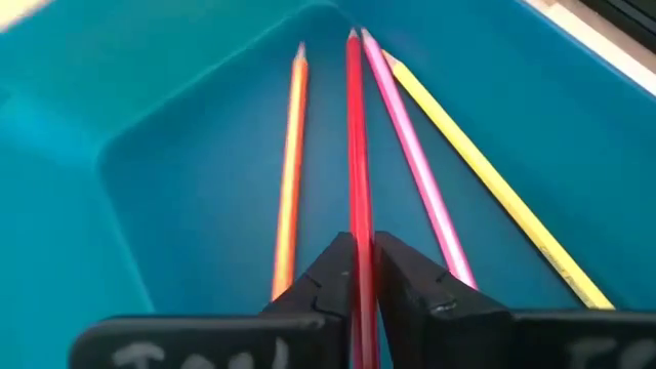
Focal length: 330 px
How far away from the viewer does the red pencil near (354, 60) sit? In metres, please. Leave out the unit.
0.167
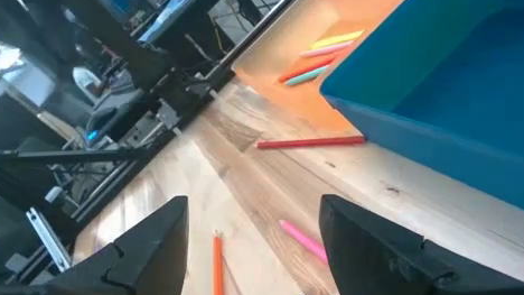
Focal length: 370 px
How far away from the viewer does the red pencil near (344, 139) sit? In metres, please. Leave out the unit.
0.358
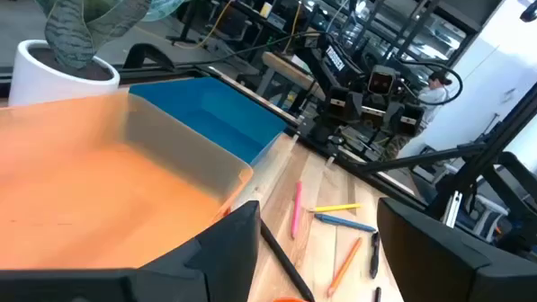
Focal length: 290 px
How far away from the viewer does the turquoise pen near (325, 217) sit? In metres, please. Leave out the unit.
0.467
